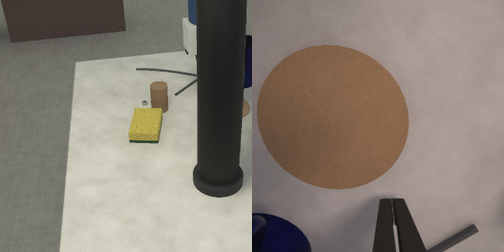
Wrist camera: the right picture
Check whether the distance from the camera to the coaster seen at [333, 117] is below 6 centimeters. no
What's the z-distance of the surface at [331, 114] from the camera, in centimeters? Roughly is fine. approx. 12 centimeters
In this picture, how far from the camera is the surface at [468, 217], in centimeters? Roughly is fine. approx. 15 centimeters
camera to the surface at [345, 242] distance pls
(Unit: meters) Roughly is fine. approx. 0.16 meters
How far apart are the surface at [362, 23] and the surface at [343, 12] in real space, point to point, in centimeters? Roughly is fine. approx. 1 centimeter
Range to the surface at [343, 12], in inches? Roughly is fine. approx. 4 inches
